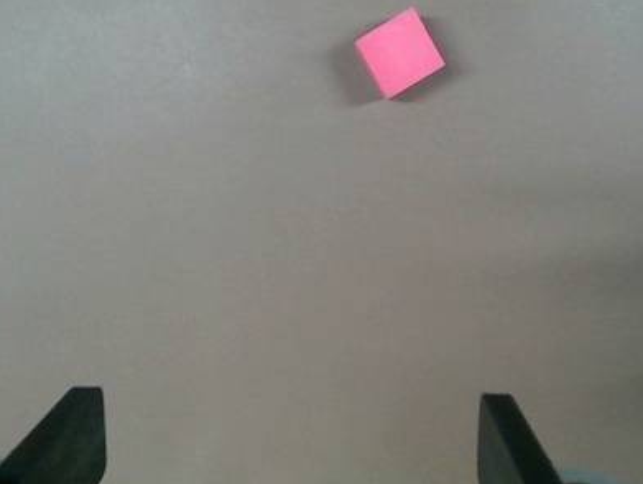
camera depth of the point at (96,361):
70.0 cm
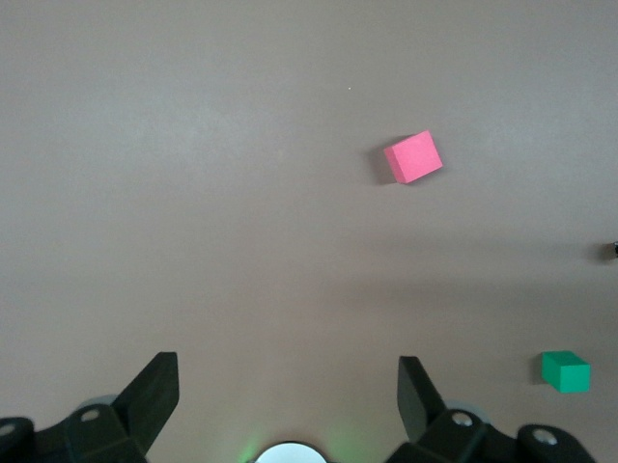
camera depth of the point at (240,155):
61.0 cm
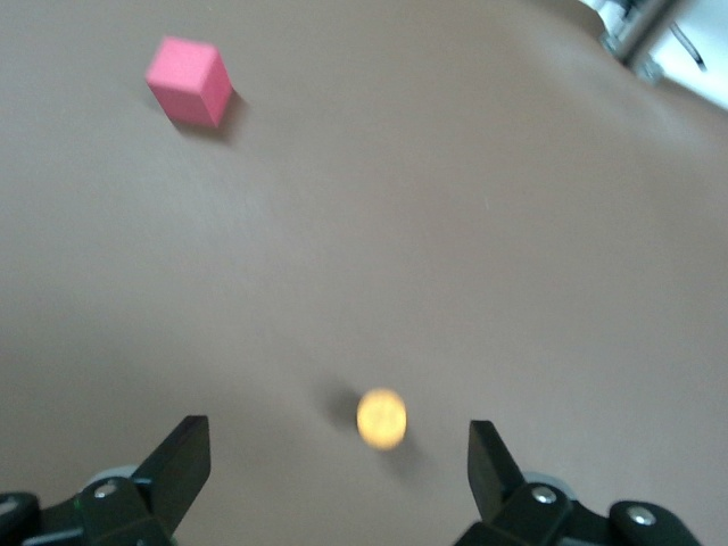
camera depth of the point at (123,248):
46.0 cm
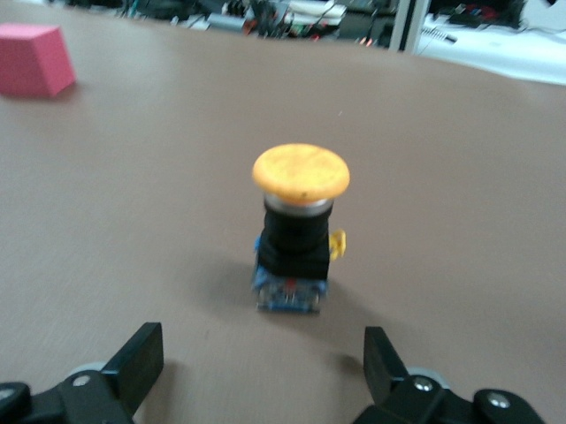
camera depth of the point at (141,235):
20.6 cm
